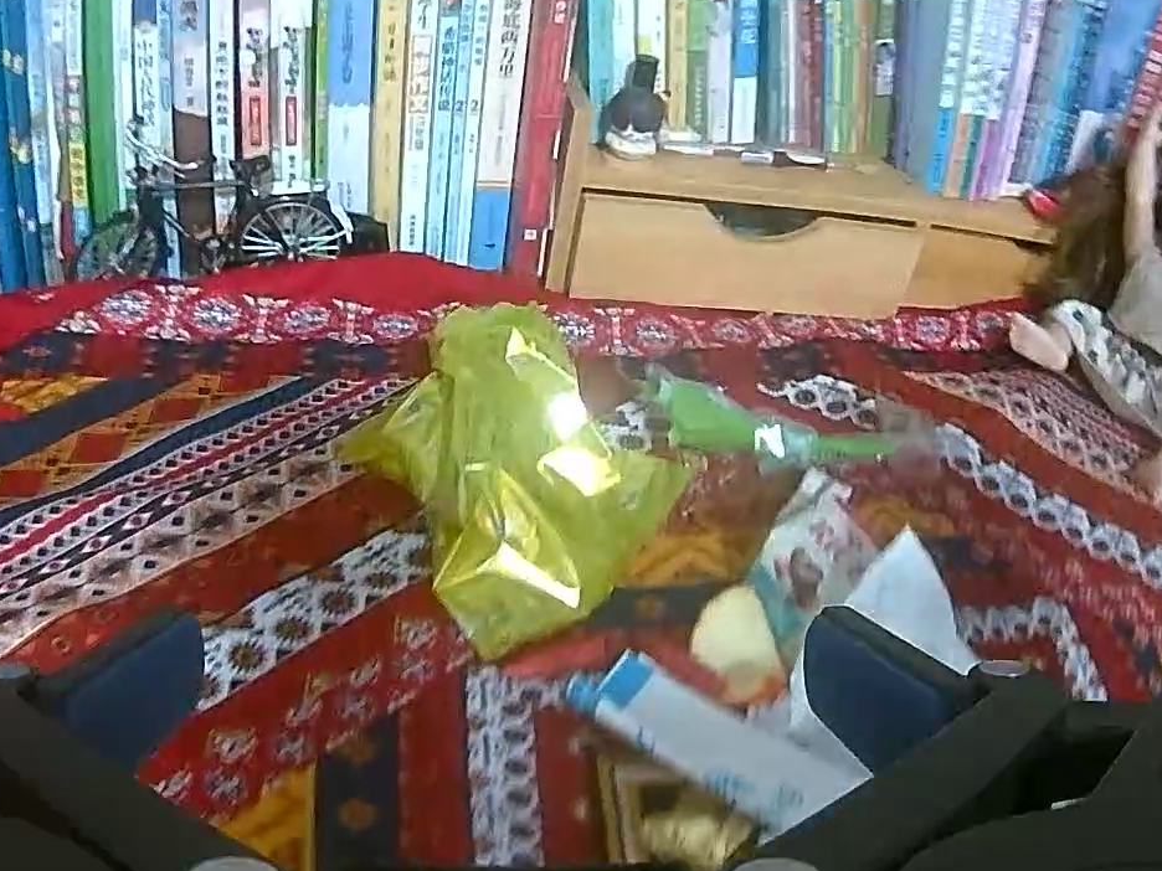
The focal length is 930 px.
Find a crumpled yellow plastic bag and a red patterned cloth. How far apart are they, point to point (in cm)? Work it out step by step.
Crumpled yellow plastic bag: at (518, 474), depth ≈ 39.5 cm
Red patterned cloth: at (145, 474), depth ≈ 42.5 cm
Difference across the image ≈ 17.9 cm
Depth difference = 42.5 - 39.5 = 3.0 cm
Total distance = sqrt(difference across the image^2 + depth difference^2) = sqrt(17.9^2 + 3.0^2) = 18.1 cm
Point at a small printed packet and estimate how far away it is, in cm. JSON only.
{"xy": [807, 549], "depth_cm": 38.8}
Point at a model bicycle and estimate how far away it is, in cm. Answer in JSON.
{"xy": [217, 221], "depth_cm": 53.7}
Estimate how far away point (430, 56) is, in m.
0.524
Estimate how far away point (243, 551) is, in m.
0.399
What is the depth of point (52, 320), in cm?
48.0
